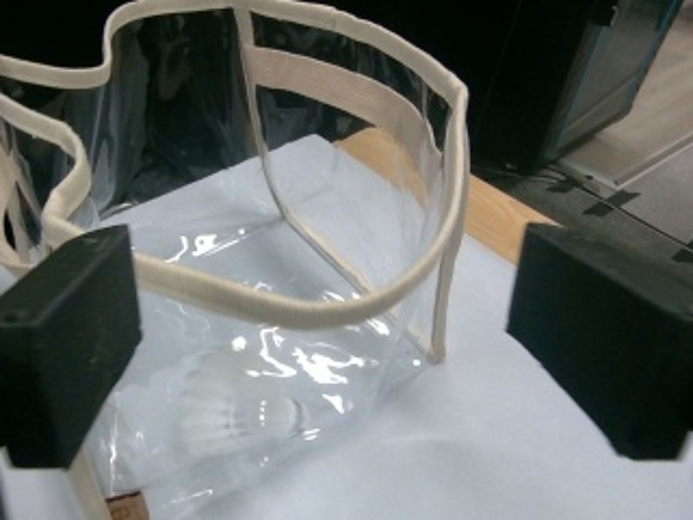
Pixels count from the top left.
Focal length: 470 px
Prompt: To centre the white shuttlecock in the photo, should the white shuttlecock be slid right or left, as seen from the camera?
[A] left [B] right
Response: B

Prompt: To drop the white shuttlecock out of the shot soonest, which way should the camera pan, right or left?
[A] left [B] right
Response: B

